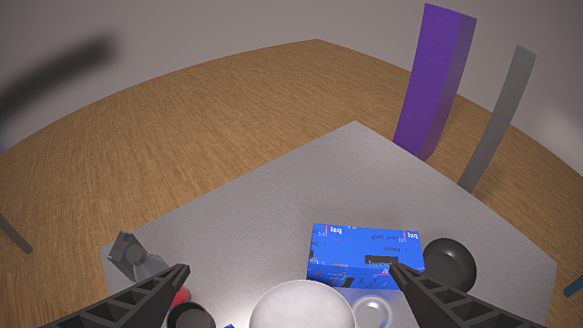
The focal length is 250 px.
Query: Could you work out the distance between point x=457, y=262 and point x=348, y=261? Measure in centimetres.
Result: 31.1
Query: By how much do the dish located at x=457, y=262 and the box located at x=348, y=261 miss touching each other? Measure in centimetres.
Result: 2.5
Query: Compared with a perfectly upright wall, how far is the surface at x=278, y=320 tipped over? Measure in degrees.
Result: 60
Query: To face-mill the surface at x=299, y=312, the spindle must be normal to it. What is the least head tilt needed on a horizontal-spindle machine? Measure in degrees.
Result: 63
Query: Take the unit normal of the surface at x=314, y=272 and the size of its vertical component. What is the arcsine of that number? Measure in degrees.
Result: 0
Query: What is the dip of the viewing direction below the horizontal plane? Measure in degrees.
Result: 41
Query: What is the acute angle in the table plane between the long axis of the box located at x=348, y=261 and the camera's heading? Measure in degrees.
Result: 83
